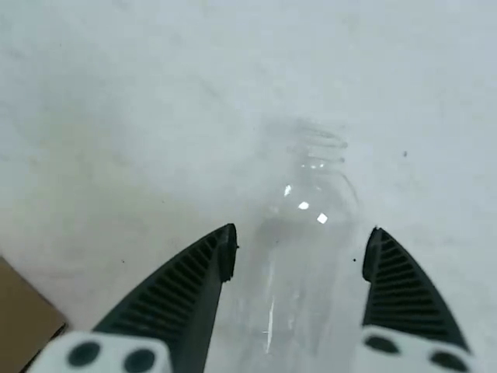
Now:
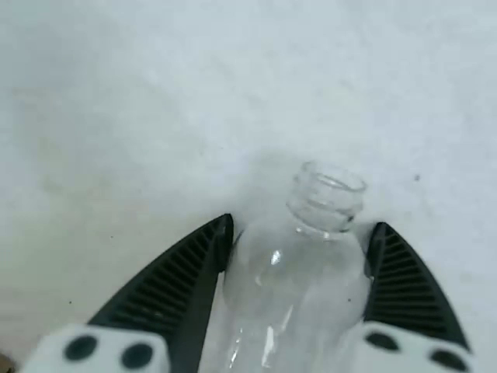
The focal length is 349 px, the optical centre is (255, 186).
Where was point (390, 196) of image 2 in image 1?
[384, 167]
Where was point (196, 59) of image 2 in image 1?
[240, 56]
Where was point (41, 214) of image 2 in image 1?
[108, 174]
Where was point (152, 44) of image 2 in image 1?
[209, 45]
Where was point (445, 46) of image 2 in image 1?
[425, 52]
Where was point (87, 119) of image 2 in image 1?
[154, 99]
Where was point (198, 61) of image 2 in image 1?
[242, 57]
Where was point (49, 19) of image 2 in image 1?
[134, 23]
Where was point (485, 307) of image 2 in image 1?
[463, 266]
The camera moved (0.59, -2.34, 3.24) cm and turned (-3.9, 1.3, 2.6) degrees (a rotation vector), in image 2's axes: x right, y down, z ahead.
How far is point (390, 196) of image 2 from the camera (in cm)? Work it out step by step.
Match in image 1: (384, 167)
Lens distortion: small
Corrected for the turn = (384, 167) rotated by (3.9, -1.3, -2.6) degrees = (374, 138)
Disparity in y = 138 − 196 = -58 px
Pixels from centre = 138 − 186 = -48 px
Depth = (focal length × move down − pixels from centre × move ahead) ÷ disparity = (349 × (-2.34) − (-48) × 3.24) ÷ (-58) = (-816.66 − (-155.52)) ÷ (-58) = -661.14 ÷ (-58) = 11.4 cm
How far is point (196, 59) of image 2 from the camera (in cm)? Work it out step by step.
Match in image 1: (240, 56)
Lens distortion: small
Corrected for the turn = (240, 56) rotated by (3.9, -1.3, -2.6) degrees = (225, 29)
Disparity in y = 29 − 59 = -30 px
Pixels from centre = 29 − 186 = -157 px
Depth = (focal length × move down − pixels from centre × move ahead) ÷ disparity = (349 × (-2.34) − (-157) × 3.24) ÷ (-30) = (-816.66 − (-508.68)) ÷ (-30) = -307.98 ÷ (-30) = 10.3 cm
